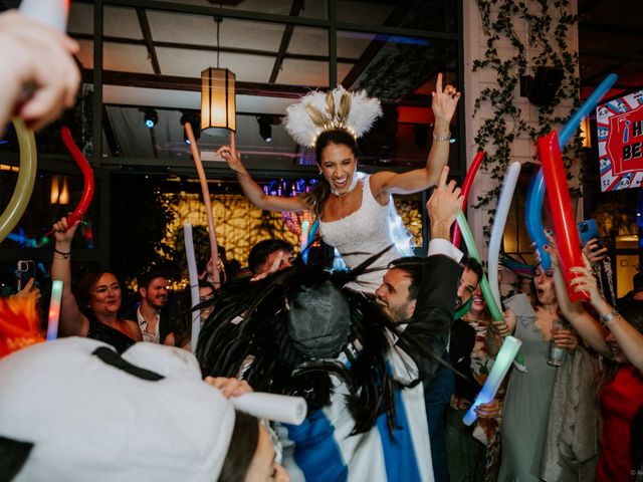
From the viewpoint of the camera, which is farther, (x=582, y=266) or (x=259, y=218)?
(x=259, y=218)

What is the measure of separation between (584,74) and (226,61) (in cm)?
418

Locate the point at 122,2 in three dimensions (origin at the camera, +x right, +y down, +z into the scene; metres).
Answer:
(-1.81, -2.17, 5.04)

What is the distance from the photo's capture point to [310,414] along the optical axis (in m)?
1.39

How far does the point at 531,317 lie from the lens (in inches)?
122

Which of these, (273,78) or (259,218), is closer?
(273,78)

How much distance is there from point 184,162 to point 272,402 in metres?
4.36

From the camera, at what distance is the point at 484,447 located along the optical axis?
10.5 feet

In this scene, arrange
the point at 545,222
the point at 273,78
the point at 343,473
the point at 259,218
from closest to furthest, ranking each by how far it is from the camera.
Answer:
the point at 343,473 < the point at 545,222 < the point at 273,78 < the point at 259,218

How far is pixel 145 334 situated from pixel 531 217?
2.58 metres

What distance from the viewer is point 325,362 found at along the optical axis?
4.91ft

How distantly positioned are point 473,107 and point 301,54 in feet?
6.27

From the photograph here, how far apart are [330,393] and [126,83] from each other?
551cm

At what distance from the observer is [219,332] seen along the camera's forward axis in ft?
5.16

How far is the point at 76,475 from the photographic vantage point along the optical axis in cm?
67

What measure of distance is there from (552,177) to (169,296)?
9.85ft

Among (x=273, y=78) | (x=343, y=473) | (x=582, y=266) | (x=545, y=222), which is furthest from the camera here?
(x=273, y=78)

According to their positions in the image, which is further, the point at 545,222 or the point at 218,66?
the point at 218,66

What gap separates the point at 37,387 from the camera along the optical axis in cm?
69

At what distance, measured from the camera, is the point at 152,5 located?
5086mm

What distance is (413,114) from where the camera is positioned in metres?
6.01

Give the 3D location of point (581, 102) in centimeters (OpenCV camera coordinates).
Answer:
(291, -155, 622)

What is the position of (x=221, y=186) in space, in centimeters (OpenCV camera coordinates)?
(-209, -114, 1158)
